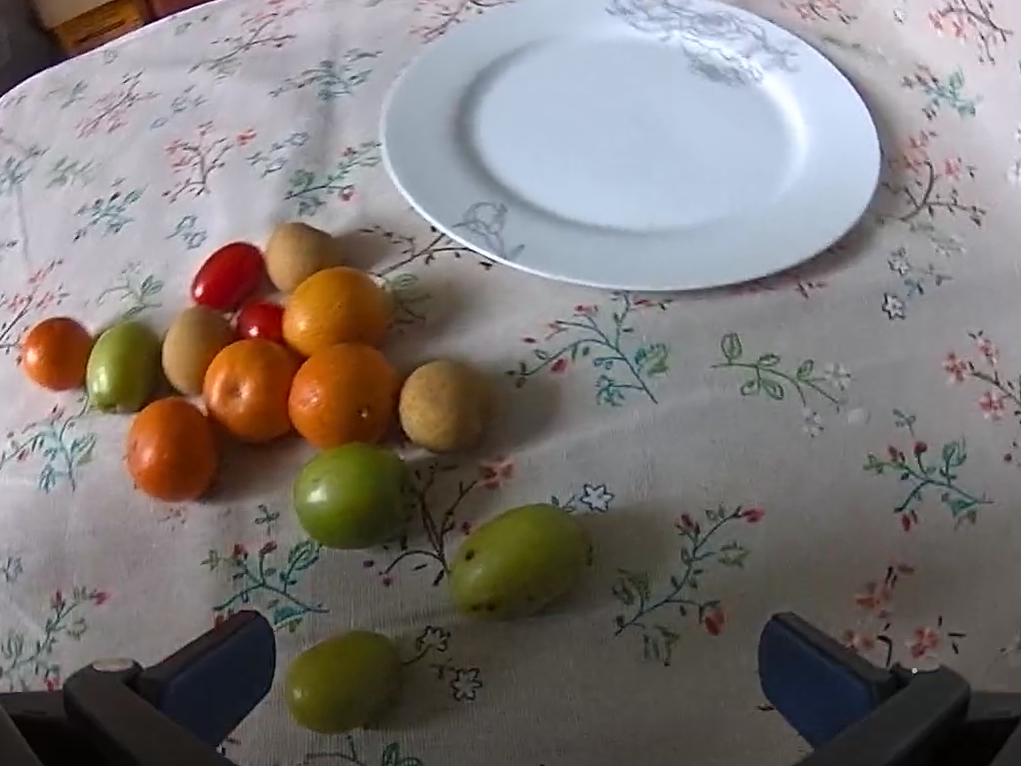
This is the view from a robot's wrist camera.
(1) how wide the oval green fruit at <523, 559> is? Reply in plain English.
Solution: Maybe 2.6 centimetres.
(2) What is the true length of the oval green fruit at <523, 559>, not its size in pixels? Reply in plain English.
Solution: About 3.8 centimetres, I think.
(3) Depth estimate for the cloth at <1012, 437>, please. Reply in plain English.
Solution: Maybe 20.8 centimetres.
(4) Quick one: depth of the oval green fruit at <523, 559>? Reply in plain English.
Solution: Estimated at 18.2 centimetres.
(5) What distance is the white plate at <628, 139> from the camera at? Reply in plain English.
Solution: About 28.4 centimetres from the camera.
